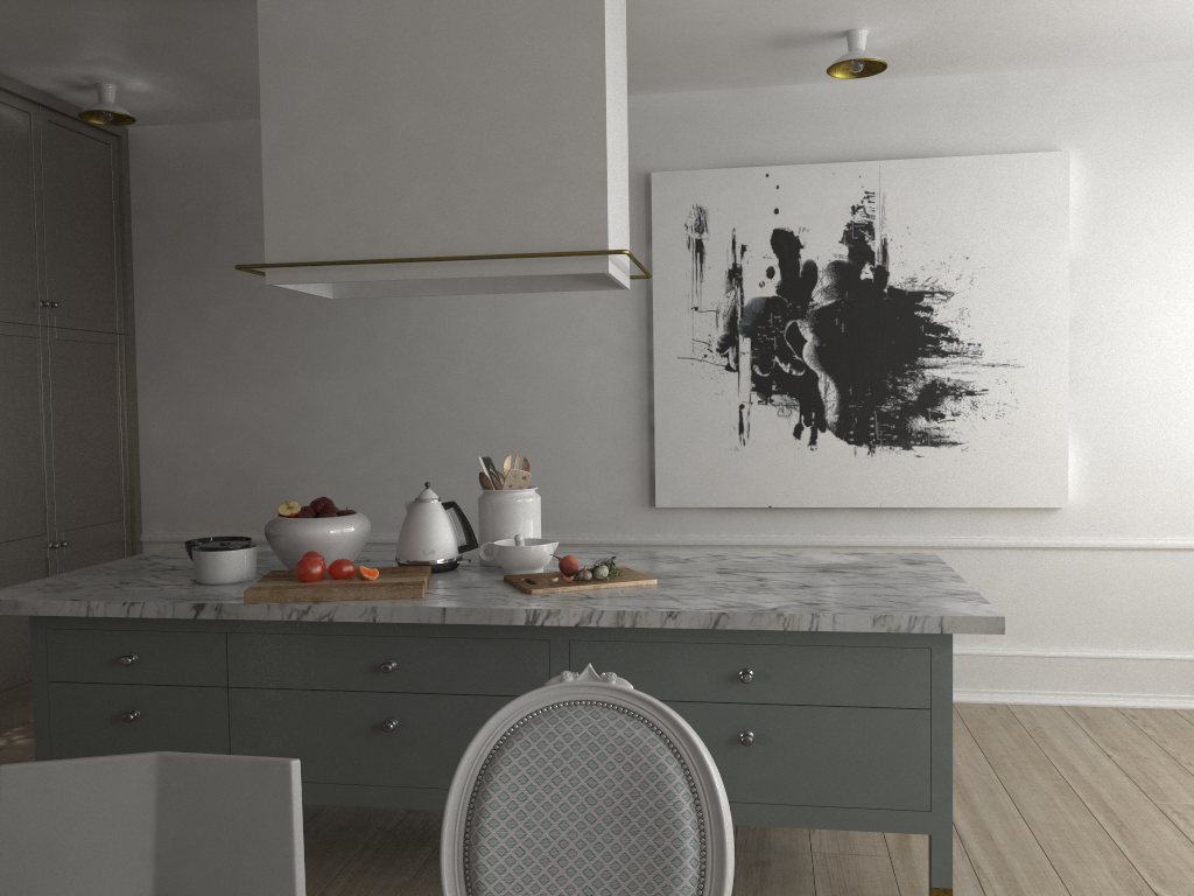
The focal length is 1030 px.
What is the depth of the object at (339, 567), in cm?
247.6
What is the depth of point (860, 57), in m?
3.361
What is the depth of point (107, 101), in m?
3.800
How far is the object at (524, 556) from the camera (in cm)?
270.8
